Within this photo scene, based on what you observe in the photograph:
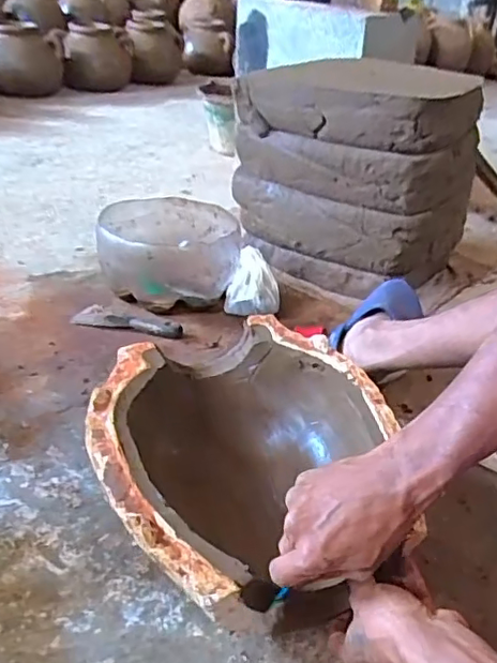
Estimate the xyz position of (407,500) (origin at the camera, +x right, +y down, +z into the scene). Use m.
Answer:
(0.114, 0.122, 0.409)

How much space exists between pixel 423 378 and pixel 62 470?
1.747 ft

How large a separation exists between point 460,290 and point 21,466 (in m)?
0.870

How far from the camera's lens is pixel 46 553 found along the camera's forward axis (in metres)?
0.602

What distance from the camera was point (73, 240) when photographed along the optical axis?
1.334 meters

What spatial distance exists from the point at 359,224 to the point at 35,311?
56.7 cm

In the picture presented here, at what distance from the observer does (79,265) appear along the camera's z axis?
47.89 inches

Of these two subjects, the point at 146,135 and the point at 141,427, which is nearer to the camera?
the point at 141,427

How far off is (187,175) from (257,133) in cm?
66.3

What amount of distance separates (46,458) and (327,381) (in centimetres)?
35.5

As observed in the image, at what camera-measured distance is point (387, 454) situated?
0.432 m

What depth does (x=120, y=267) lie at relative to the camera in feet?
3.423

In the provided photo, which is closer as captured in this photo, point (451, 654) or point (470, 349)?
point (451, 654)

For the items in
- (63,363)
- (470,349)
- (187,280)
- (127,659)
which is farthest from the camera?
(187,280)

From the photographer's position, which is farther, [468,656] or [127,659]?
[127,659]

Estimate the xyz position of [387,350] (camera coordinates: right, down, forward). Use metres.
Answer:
(0.178, 0.030, 0.769)

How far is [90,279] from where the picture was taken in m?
1.167

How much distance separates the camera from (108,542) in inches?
24.33

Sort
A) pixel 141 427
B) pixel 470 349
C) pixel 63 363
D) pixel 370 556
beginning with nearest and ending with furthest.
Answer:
pixel 370 556, pixel 141 427, pixel 470 349, pixel 63 363

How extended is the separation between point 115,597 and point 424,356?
0.451 metres

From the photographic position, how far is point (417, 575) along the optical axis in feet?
1.554

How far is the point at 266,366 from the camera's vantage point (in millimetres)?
701

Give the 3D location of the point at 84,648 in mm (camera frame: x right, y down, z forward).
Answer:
(-150, 287, 507)
